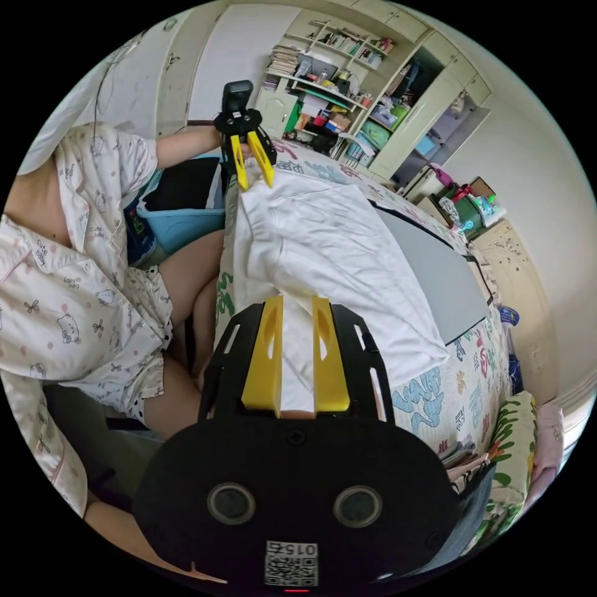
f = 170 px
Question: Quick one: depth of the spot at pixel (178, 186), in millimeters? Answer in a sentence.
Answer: The estimated depth of the spot at pixel (178, 186) from the camera is 1253mm.

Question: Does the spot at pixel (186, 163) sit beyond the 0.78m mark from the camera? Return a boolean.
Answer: True

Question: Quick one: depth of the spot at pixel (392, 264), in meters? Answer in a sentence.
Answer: The z-distance from the camera to the spot at pixel (392, 264) is 0.842m.

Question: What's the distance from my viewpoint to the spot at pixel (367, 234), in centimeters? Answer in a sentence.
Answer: Looking through the camera, the spot at pixel (367, 234) is about 86.9cm away.

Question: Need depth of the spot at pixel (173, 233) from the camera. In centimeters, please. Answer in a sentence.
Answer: Measured from the camera, the spot at pixel (173, 233) is 132.2cm away.

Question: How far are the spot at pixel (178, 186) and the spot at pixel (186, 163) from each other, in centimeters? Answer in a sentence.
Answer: Taking depth into account, the spot at pixel (178, 186) and the spot at pixel (186, 163) are 53.6cm apart.

